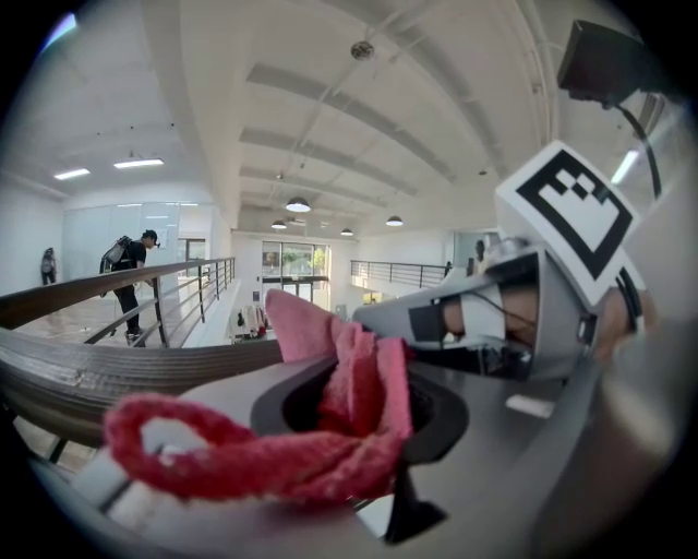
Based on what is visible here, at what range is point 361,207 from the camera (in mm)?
6720

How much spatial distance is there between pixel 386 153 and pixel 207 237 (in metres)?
6.635

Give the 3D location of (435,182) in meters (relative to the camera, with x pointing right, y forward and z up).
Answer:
(2.675, 4.503, 2.816)

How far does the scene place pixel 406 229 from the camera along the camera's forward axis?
570.6 cm

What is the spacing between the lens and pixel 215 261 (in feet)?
8.274

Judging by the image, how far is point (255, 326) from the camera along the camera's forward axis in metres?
6.114

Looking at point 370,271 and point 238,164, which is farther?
point 370,271

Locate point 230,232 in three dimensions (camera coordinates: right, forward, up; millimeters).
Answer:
(-4575, 5284, 1488)

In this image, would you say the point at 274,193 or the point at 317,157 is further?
the point at 274,193

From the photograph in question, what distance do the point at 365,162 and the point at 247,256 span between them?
18.385ft

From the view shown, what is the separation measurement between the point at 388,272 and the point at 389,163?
3.971 meters

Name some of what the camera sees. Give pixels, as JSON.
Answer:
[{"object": "cloth", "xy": [356, 371]}, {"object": "handrail", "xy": [99, 371]}]

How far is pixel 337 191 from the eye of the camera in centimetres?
508.1

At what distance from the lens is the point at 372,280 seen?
7125 millimetres

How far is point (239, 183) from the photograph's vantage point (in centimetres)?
404.8

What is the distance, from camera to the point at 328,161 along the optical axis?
3444mm

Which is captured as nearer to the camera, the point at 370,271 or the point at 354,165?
the point at 354,165

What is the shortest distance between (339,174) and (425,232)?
3.382 meters
